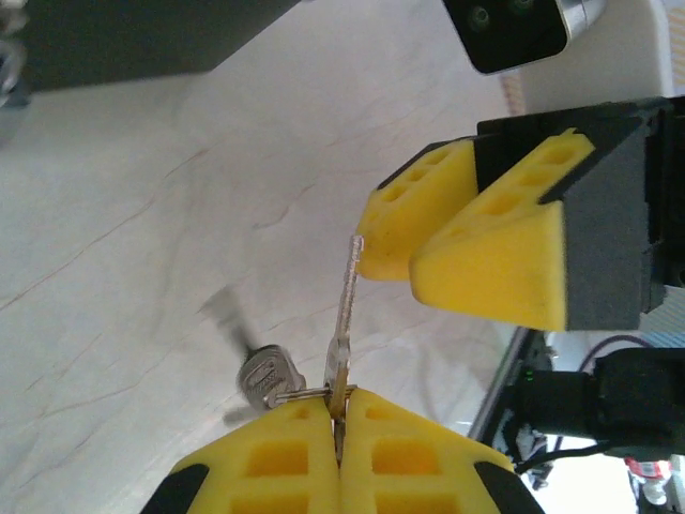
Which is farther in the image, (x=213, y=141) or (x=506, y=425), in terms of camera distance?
(x=506, y=425)

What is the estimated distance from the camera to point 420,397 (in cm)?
30.5

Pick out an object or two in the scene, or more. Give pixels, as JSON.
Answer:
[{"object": "key", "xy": [345, 311]}]

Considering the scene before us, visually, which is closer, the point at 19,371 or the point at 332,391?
the point at 332,391

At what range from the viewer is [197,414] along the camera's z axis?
0.177 m

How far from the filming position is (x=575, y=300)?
0.104 m

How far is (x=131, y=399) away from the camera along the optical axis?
0.158 meters

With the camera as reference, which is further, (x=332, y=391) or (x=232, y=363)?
(x=232, y=363)

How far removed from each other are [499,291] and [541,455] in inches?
15.36

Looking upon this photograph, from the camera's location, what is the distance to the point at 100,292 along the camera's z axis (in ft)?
0.510

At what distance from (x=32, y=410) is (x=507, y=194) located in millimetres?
161

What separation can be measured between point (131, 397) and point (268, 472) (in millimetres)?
112

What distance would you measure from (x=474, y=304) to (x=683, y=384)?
1.122ft

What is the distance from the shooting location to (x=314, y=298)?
0.238 meters

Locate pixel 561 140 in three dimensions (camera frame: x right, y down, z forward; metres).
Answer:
(0.065, -0.034, 0.121)

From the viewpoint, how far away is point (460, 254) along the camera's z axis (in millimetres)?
106

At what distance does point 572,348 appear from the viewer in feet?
2.094

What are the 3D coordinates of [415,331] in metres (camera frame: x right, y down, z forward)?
(0.059, 0.054, 0.313)
